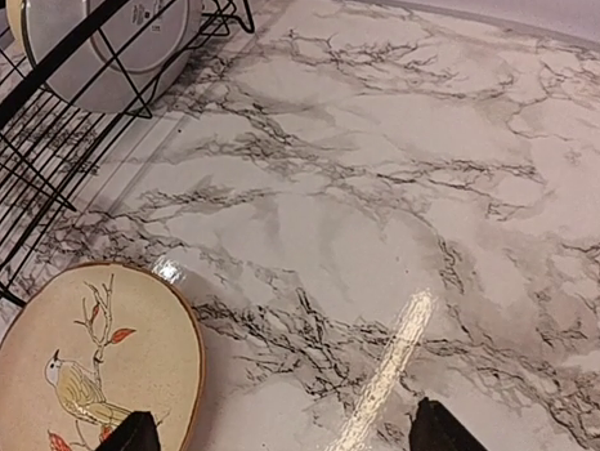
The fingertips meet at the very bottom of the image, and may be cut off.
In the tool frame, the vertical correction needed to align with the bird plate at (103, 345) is 14.2 cm down.
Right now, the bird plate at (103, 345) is 25.6 cm from the gripper tips.
